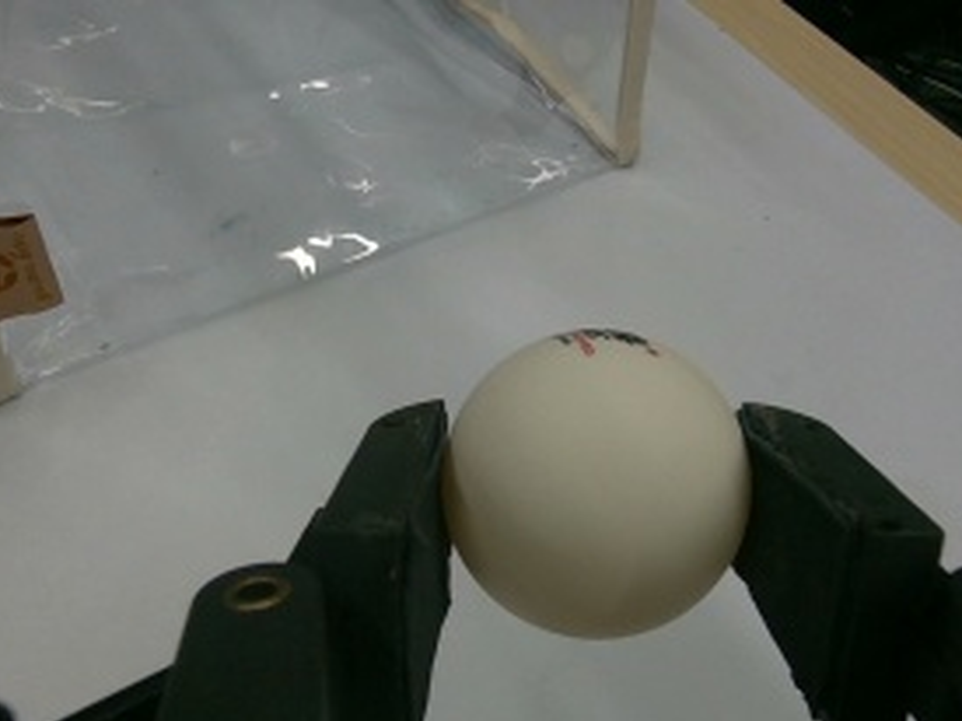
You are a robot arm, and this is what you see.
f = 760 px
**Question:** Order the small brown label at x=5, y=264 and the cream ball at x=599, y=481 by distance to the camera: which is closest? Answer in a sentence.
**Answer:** It looks like the cream ball is nearer.

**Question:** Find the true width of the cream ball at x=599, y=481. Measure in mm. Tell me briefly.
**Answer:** Best guess: 33 mm.

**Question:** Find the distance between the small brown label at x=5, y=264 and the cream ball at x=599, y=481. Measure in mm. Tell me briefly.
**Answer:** Estimated: 186 mm.

